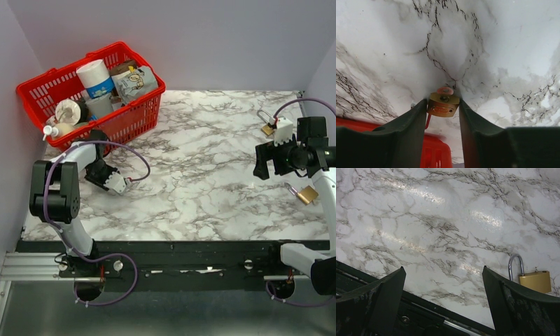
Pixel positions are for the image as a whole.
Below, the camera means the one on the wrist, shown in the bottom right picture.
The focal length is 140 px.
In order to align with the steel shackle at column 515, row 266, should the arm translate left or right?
Right

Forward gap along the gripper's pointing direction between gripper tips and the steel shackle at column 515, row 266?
4.2 inches

